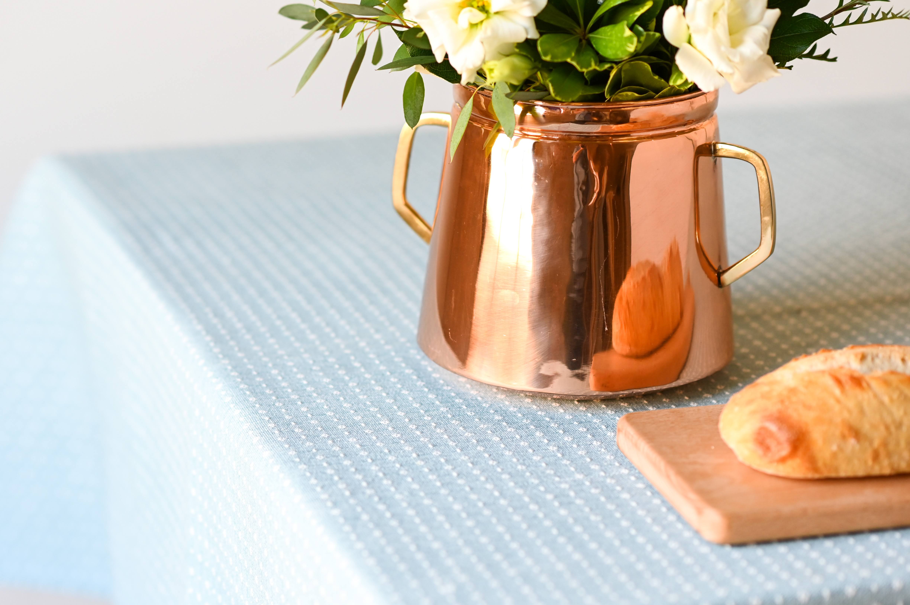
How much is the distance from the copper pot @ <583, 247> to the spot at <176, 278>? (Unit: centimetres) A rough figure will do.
33cm
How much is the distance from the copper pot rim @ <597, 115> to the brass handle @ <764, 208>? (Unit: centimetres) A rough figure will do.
12cm
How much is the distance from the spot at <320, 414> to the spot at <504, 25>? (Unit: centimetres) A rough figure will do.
23cm
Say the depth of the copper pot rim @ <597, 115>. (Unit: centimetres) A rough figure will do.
70cm
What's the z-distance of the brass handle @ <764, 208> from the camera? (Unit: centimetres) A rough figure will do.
76cm
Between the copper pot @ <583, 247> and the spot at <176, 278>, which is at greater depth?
the spot at <176, 278>
